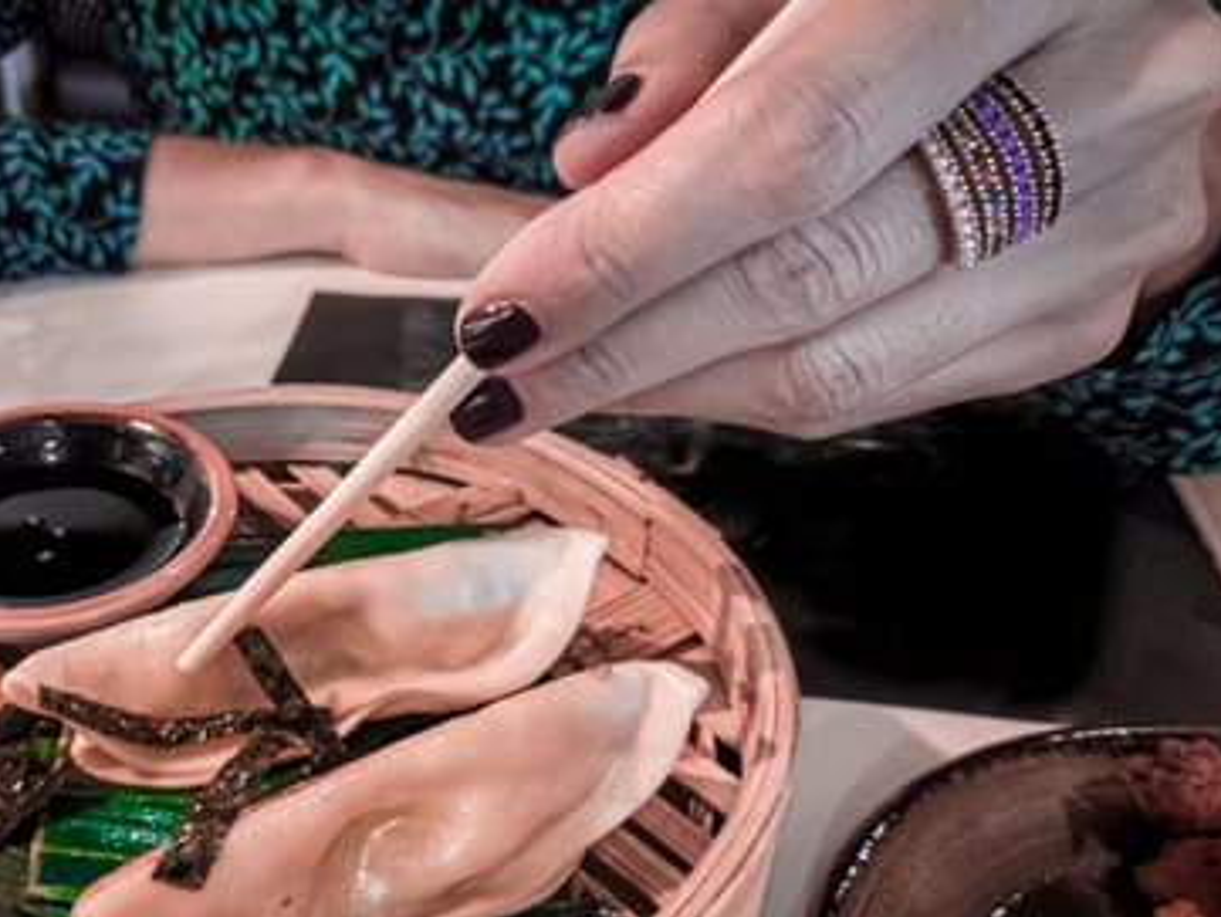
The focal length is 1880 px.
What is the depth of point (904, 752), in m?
0.31
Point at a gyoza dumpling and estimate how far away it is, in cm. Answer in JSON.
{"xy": [377, 861], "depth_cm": 25.9}
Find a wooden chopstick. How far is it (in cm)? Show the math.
Location: (333, 509)
Edges: (180, 668), (471, 363)
Apparent size = sqrt((471 - 180)**2 + (668 - 363)**2) = 422 px
Actual size ~ 5.8 cm
Depth = focal length * actual size / apparent size = 1880 * 5.8 / 422 = 25.8 cm
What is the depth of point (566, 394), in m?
0.26
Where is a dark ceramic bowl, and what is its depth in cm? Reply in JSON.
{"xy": [45, 519], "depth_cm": 30.4}
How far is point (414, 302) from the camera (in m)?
0.43
